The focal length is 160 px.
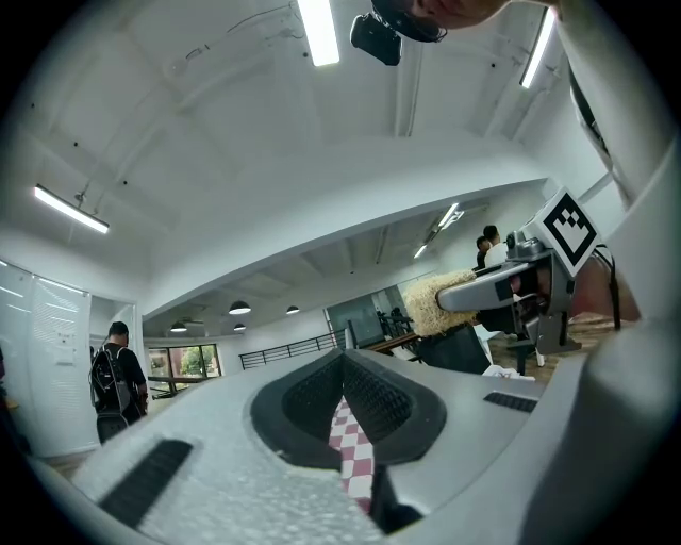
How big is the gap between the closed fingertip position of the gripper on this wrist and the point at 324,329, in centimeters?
737.3

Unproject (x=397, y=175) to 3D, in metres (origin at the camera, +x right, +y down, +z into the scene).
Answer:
(0.699, -1.177, 1.757)

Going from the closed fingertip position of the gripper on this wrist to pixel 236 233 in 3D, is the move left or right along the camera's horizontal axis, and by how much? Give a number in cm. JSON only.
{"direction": "left", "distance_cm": 137.2}

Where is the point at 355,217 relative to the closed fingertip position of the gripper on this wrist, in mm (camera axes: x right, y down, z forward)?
(154, -615, 1550)

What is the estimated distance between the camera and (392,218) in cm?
171.3

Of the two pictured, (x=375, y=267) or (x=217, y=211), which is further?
(x=375, y=267)

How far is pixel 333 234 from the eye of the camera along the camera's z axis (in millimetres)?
1691

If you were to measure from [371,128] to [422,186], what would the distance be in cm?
131.5

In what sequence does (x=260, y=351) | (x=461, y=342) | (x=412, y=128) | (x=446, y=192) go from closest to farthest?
(x=461, y=342)
(x=446, y=192)
(x=412, y=128)
(x=260, y=351)

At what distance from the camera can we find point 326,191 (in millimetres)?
1819

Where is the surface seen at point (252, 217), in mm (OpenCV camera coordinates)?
(-1149, -688, 1894)

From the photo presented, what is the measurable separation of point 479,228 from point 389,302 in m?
4.66

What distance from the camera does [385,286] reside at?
23.399ft

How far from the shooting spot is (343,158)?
6.360 feet

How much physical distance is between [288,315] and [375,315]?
397.9 centimetres

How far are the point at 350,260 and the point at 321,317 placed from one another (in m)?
2.92

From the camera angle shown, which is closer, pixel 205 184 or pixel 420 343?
pixel 420 343

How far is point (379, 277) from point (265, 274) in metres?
4.82

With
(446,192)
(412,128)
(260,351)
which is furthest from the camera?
(260,351)

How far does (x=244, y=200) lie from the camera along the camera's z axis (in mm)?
2009

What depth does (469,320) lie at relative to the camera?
0.17 m

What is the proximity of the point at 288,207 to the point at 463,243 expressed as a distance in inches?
250.20

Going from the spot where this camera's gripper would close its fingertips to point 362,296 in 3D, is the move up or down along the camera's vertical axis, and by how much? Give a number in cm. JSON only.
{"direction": "down", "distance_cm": 115.0}

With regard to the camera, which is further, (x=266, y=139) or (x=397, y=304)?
(x=397, y=304)

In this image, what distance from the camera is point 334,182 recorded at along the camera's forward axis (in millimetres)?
1838

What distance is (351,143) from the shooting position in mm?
2008

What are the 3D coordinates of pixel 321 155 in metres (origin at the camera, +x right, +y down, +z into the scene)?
(-0.268, -1.632, 2.002)
